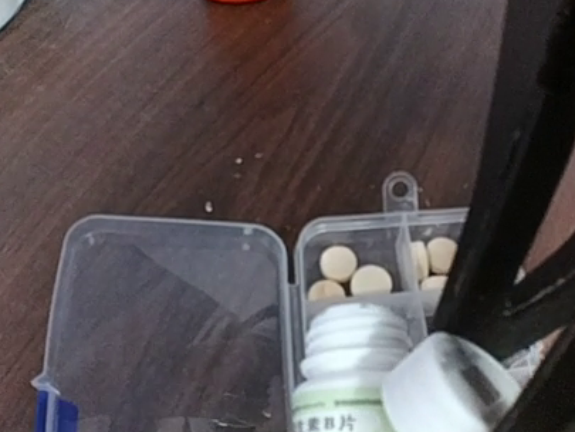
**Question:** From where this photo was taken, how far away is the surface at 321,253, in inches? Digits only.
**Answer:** 5.9

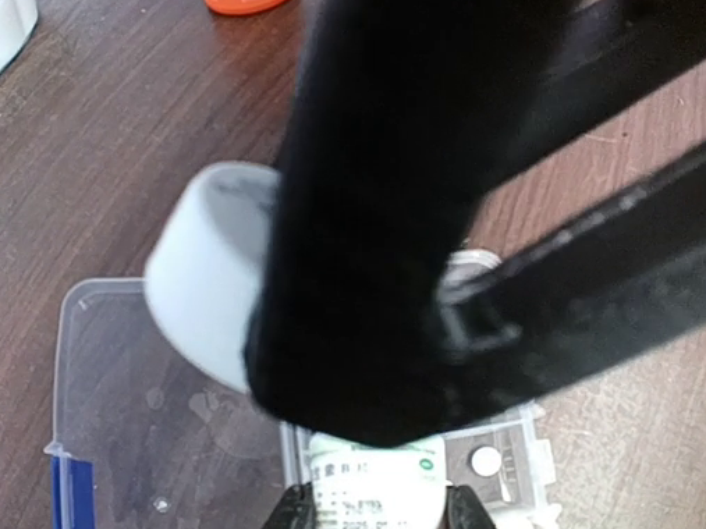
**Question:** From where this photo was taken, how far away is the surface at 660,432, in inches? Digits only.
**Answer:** 4.9

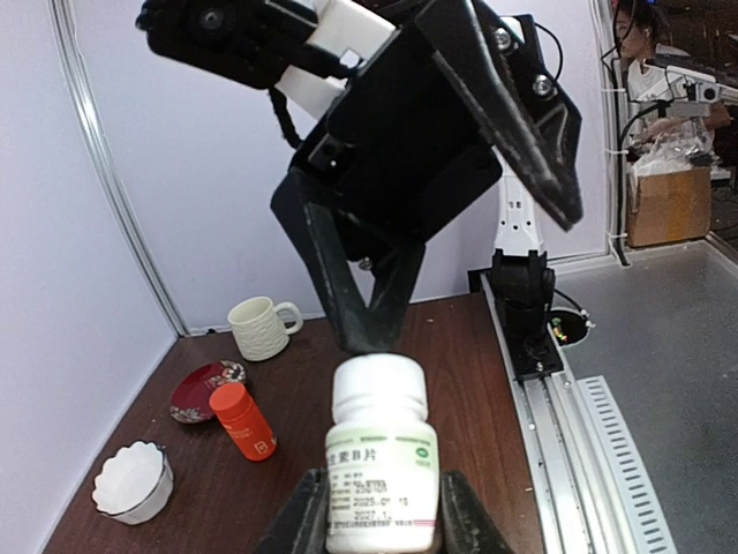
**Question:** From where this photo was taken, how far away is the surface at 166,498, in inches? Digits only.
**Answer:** 16.8

